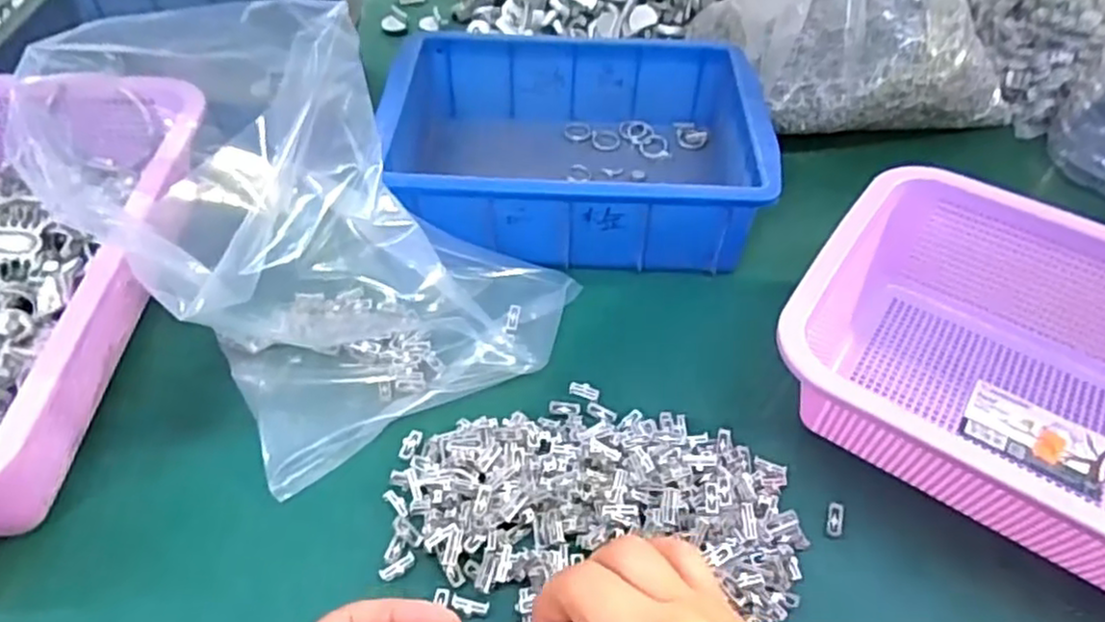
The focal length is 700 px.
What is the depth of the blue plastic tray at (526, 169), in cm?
47.8
